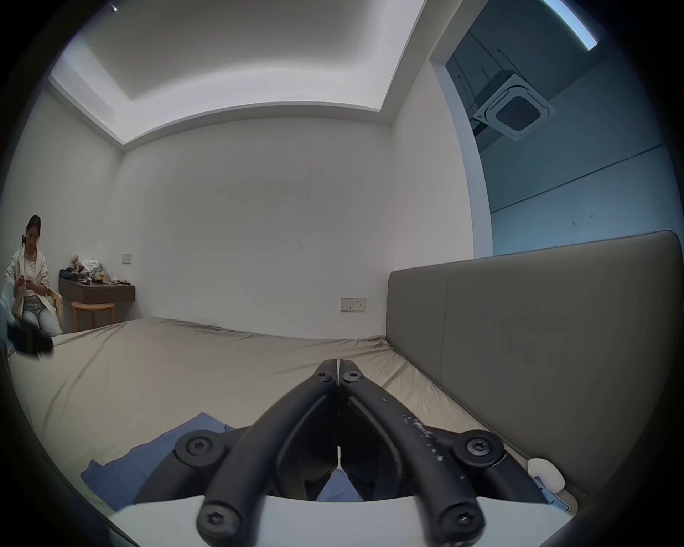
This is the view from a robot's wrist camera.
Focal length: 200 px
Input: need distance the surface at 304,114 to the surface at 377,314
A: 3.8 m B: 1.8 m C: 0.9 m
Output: B
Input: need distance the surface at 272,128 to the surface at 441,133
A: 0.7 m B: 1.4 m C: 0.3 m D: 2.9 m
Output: B
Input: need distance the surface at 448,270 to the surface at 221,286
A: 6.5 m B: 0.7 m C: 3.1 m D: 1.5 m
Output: D
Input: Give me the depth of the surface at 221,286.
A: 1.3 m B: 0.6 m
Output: A
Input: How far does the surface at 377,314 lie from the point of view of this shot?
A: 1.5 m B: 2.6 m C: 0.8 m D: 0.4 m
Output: A
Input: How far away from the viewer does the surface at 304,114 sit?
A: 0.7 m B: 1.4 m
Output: B
